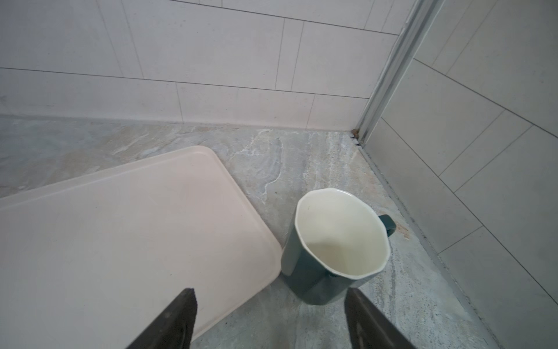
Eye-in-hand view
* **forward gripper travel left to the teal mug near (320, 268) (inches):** 2.0
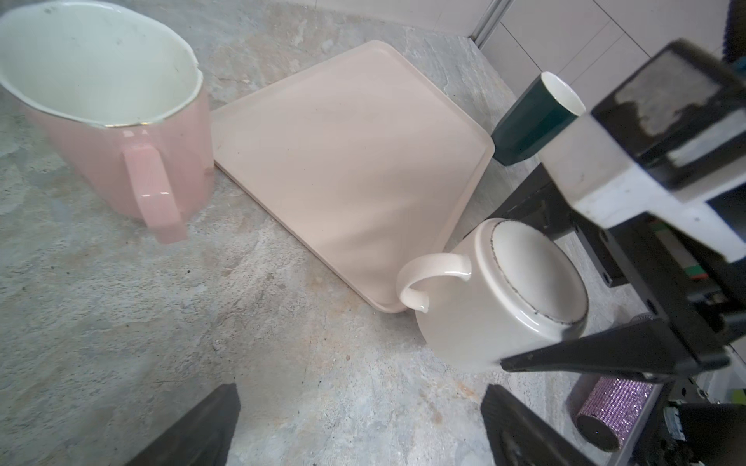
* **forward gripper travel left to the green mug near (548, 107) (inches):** 13.3
